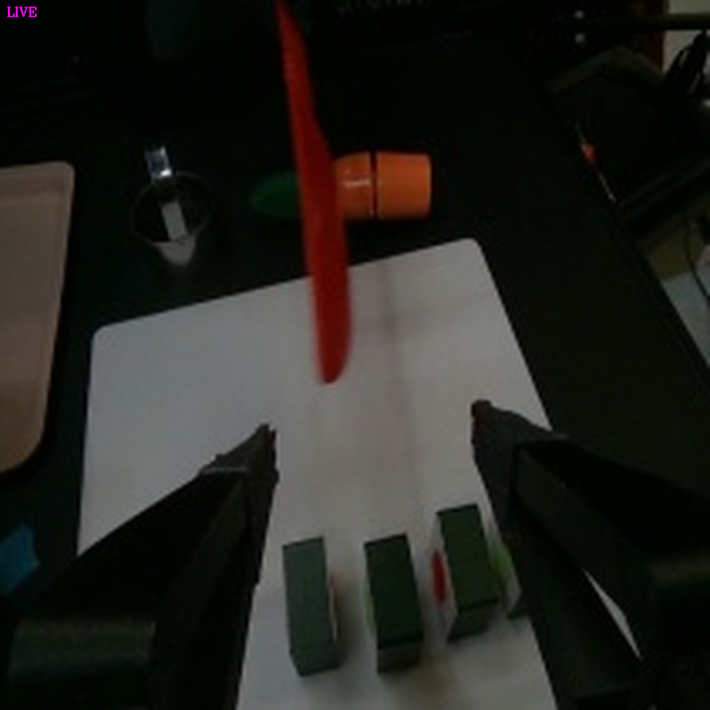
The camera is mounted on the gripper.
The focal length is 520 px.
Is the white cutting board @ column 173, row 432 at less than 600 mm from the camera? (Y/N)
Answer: Y
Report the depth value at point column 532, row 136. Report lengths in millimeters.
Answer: 402 mm
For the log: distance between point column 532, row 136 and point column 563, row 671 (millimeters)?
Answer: 362 mm
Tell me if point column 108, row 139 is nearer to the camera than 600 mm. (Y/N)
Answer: Y
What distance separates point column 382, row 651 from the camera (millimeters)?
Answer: 214 mm
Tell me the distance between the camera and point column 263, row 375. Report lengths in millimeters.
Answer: 310 mm
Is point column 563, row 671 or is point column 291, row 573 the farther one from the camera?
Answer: point column 291, row 573
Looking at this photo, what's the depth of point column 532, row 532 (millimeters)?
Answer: 119 mm
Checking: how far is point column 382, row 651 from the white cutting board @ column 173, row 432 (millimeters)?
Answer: 151 mm
